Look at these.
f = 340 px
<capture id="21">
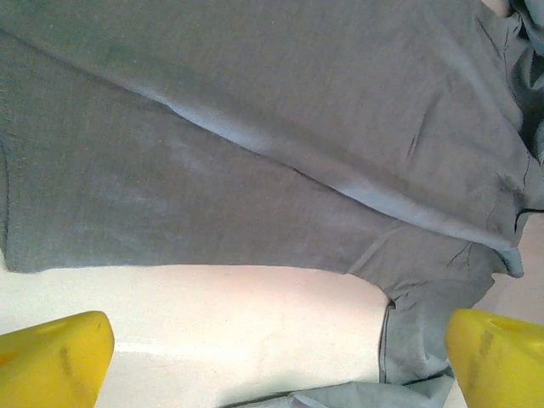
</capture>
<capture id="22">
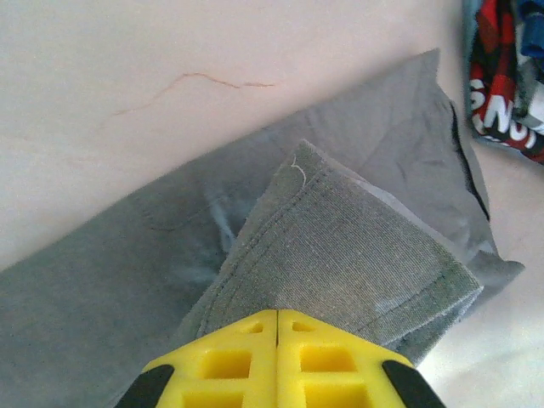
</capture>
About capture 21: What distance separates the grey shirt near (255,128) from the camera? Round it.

25 centimetres

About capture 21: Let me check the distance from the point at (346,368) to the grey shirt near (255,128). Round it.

27 centimetres

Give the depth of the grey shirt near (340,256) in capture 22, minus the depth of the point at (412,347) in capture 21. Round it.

-31 centimetres

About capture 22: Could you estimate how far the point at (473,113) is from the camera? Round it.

39 centimetres

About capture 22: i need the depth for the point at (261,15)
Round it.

25 centimetres

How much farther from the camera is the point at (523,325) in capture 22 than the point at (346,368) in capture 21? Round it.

11 centimetres

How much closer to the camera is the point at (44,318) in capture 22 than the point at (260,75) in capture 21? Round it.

9 centimetres

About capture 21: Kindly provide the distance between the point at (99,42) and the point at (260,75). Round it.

11 centimetres

